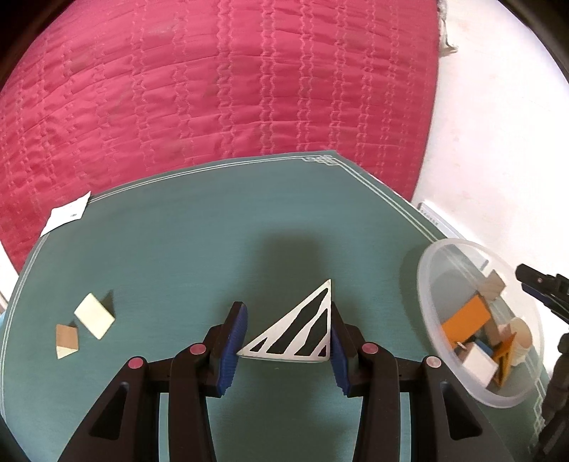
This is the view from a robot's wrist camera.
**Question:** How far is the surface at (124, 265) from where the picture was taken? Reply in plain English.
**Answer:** The distance from the camera to the surface at (124, 265) is 22.1 cm.

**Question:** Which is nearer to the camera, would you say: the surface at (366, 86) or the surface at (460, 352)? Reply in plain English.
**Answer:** Looking at the surface at (366, 86) and the surface at (460, 352), what sits nearer the lens is the surface at (460, 352).

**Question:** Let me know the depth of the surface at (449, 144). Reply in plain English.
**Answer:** The scene depth at the surface at (449, 144) is 62.1 cm.

